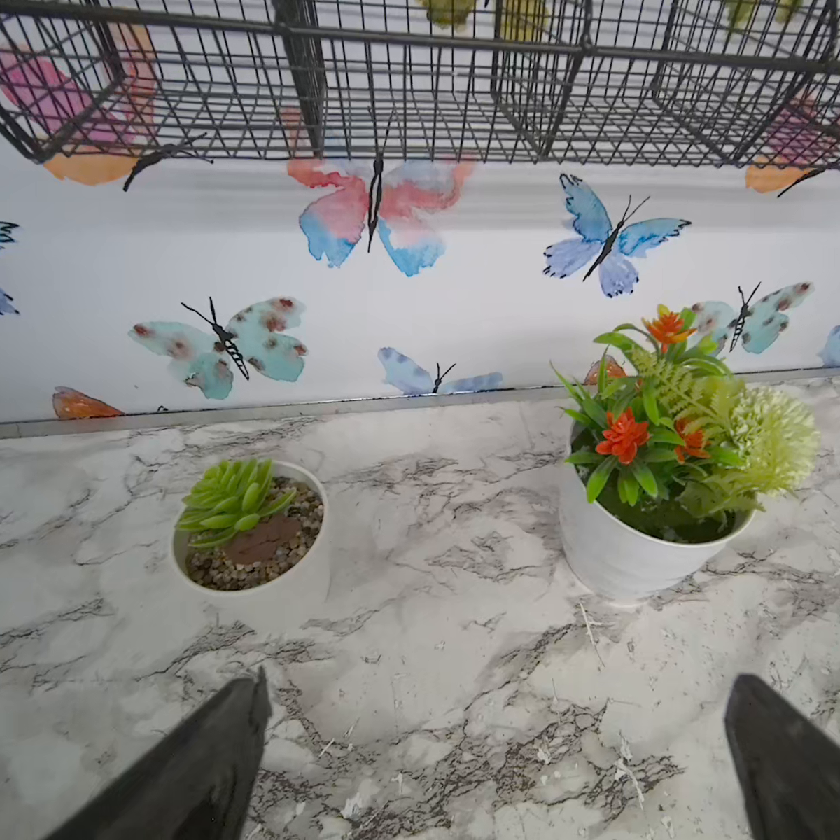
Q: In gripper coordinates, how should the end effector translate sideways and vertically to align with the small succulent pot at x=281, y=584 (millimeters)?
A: Left by 121 mm / down by 114 mm
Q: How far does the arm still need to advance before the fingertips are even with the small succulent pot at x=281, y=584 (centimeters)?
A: Approximately 14.6 cm
